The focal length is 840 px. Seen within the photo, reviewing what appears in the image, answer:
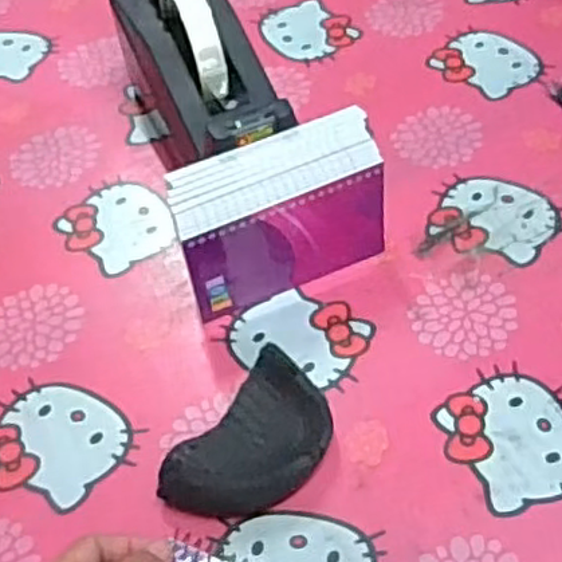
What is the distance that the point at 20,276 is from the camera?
0.57 m

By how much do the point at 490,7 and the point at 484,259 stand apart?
28.3 centimetres

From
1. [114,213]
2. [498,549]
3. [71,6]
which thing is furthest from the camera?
[71,6]

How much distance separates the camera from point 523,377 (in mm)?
496

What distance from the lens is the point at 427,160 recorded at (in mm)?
613

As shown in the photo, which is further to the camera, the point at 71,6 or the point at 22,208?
the point at 71,6

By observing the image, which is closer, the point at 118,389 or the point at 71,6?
the point at 118,389

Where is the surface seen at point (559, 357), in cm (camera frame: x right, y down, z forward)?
(16.8, 4.6, 50.2)

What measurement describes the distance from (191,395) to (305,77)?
0.30 meters

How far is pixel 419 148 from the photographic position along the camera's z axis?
620mm

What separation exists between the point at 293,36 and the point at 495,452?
40.4 centimetres

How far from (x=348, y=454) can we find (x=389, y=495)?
0.03 meters

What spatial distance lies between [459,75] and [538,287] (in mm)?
214

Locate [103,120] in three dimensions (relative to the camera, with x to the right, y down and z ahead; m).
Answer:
(-0.139, -0.127, 0.664)

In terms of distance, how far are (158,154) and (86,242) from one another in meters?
0.09

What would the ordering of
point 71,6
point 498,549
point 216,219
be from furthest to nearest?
1. point 71,6
2. point 216,219
3. point 498,549

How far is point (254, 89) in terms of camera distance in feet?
1.86

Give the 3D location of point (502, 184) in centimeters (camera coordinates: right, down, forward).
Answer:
(15.7, -6.9, 59.1)

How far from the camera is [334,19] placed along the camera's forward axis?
721 millimetres

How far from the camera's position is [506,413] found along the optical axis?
483 millimetres

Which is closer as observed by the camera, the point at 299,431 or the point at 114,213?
the point at 299,431

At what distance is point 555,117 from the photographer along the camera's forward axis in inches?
24.65

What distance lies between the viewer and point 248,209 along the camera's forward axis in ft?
1.61
